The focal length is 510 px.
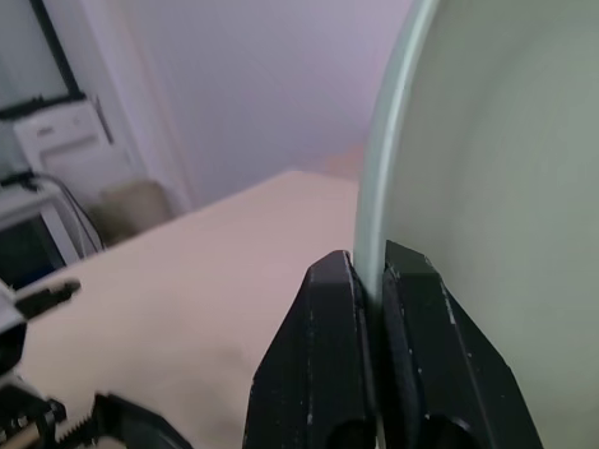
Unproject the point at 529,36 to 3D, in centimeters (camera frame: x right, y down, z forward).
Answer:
(5.2, -4.3, 11.2)

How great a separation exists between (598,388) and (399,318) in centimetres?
11.2

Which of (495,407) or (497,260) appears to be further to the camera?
(497,260)

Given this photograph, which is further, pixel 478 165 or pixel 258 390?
pixel 478 165

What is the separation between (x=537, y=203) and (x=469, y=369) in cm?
7.2

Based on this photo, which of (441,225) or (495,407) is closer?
(495,407)

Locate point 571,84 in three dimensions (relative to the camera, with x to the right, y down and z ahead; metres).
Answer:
(0.068, -0.035, 0.123)

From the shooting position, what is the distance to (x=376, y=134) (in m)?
0.076

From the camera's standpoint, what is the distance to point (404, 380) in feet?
0.213

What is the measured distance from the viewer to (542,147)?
120 mm

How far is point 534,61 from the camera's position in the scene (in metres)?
0.115

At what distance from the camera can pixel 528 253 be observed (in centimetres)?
12.1

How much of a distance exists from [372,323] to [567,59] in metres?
0.090

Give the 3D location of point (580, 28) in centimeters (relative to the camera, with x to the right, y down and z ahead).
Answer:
(6.9, -4.8, 12.1)

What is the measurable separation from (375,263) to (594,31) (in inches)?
3.74

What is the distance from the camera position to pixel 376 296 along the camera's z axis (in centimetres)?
7.7

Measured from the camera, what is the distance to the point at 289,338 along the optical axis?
0.067 metres

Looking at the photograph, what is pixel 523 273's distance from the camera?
121 mm

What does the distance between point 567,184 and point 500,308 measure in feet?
0.123

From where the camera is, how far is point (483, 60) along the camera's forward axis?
105 mm

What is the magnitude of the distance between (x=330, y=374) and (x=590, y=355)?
115 mm
